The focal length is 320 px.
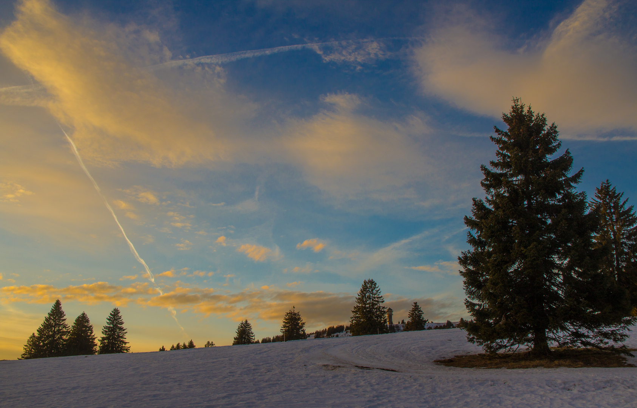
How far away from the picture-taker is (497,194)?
1725 centimetres

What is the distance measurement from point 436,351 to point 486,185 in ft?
37.8

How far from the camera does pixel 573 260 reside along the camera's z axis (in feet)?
46.6

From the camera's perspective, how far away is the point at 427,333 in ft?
100

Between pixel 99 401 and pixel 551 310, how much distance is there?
1815 cm

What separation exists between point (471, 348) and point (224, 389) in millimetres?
17874

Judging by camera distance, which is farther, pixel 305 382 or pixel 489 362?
pixel 489 362

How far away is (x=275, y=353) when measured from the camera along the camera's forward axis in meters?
20.0

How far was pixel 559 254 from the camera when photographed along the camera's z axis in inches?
616

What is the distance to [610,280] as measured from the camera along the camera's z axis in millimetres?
14117

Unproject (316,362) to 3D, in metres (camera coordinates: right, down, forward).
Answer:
(-0.11, 8.21, 16.77)

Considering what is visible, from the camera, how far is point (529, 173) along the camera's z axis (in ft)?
57.2

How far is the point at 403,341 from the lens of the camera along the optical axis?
85.5ft

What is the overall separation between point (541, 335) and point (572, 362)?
148cm

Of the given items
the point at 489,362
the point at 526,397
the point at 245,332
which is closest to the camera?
the point at 526,397

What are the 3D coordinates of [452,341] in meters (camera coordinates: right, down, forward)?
(10.48, 10.74, 25.27)

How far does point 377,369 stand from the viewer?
1452 cm

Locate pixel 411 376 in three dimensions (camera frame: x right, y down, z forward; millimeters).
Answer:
(3701, 6870, 12836)

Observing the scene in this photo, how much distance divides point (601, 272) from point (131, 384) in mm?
20769

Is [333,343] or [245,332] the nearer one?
[333,343]

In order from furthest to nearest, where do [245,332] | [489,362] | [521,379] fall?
[245,332]
[489,362]
[521,379]

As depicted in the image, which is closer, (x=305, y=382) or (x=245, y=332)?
(x=305, y=382)

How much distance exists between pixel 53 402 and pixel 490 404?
12.7m
